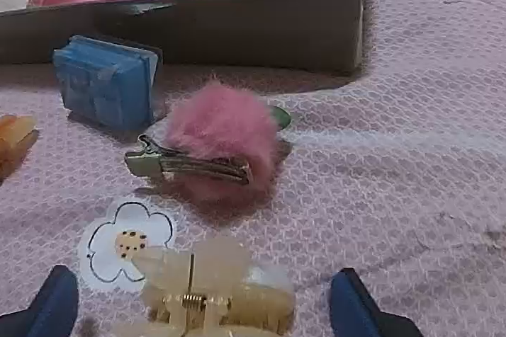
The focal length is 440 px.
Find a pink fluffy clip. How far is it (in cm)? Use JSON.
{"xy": [217, 123], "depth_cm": 13.1}
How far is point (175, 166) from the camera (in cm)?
14.4
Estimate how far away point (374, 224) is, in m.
0.126
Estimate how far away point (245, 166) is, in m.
0.131
